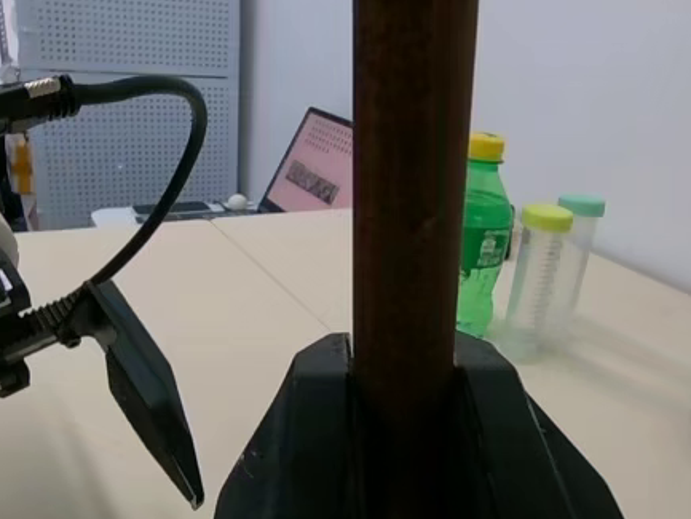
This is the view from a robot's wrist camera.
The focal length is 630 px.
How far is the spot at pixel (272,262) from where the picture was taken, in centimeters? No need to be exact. 62 cm
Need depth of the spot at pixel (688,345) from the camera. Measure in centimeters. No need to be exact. 52 cm
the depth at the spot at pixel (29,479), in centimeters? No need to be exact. 30 cm
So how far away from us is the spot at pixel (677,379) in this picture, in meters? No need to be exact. 0.47 m
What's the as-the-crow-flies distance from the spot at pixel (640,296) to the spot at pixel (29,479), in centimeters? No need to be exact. 55 cm
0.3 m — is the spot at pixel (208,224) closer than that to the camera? no
